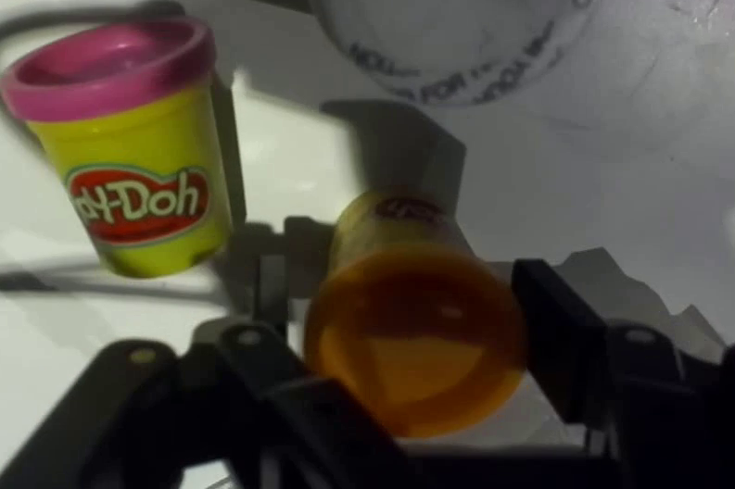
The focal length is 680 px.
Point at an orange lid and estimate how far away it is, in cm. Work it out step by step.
Location: (416, 323)
Endpoints: (342, 270), (503, 403)
Apparent size = √((503 − 342)² + (403 − 270)²) = 209 px
Real size ≈ 4.8 cm
Depth = focal length × real size ÷ apparent size = 680 × 4.8 ÷ 209 = 15.6 cm
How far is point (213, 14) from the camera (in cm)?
18.3
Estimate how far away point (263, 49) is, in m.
0.19
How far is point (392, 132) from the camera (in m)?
0.19
